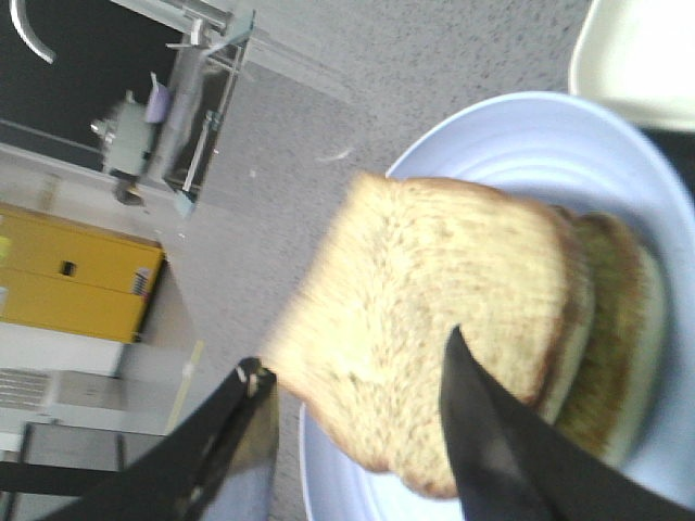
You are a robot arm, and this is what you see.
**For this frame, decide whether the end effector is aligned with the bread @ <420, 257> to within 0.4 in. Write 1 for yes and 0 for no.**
0

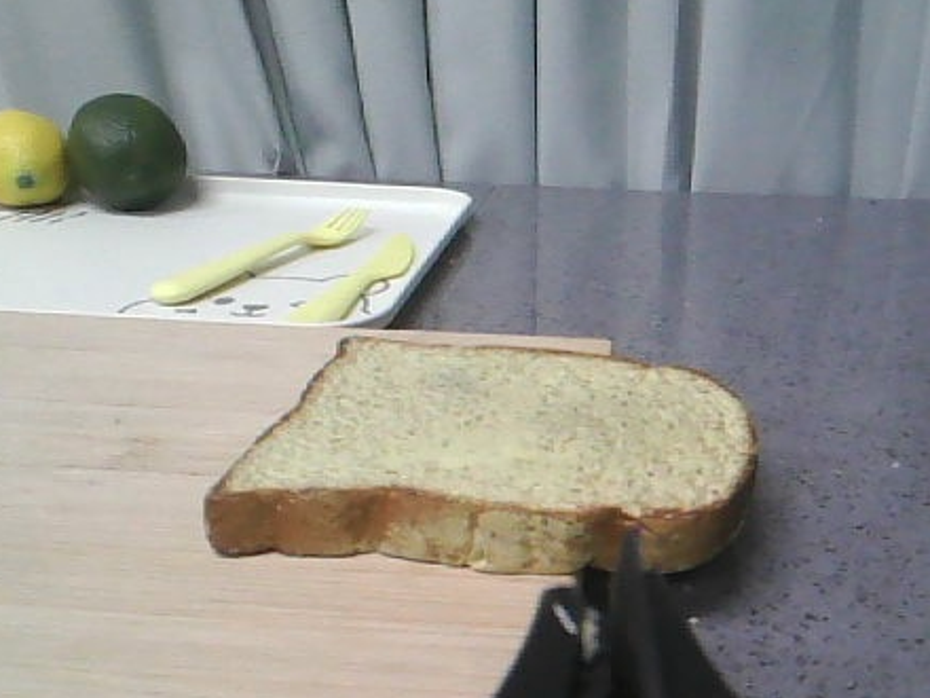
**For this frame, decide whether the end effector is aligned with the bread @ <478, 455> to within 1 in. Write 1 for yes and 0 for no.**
0

